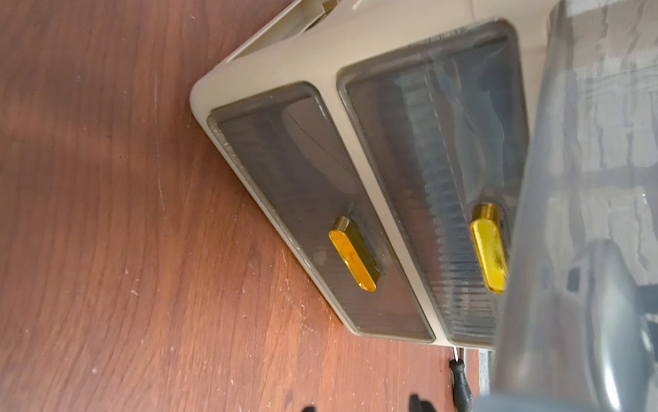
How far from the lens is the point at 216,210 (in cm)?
19.9

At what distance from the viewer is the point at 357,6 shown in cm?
15.0

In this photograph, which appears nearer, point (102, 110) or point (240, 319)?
point (102, 110)

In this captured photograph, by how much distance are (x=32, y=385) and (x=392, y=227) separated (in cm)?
14.6

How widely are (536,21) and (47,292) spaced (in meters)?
0.181

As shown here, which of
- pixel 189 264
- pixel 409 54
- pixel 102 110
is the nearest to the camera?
pixel 409 54

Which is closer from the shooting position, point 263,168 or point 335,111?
point 335,111

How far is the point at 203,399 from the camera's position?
7.26 inches

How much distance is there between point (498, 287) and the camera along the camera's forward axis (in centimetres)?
15.9

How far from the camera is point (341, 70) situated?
129 mm

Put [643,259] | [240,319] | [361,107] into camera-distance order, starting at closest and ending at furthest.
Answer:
[643,259] < [361,107] < [240,319]

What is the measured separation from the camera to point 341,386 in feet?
0.918

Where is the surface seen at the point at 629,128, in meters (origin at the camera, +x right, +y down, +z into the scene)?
(0.061, -0.015, 0.066)

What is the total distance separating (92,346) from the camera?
0.489 ft

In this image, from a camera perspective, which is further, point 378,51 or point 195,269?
point 195,269

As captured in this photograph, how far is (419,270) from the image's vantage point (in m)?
0.192

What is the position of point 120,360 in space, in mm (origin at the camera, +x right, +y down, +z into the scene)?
(-83, 59, 157)

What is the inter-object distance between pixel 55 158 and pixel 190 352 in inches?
3.77

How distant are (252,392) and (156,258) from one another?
92 mm

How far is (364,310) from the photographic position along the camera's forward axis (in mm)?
249

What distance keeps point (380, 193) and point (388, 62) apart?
0.194ft

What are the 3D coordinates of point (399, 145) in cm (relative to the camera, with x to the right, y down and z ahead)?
(2.9, -2.2, 14.1)

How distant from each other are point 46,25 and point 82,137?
0.038 m
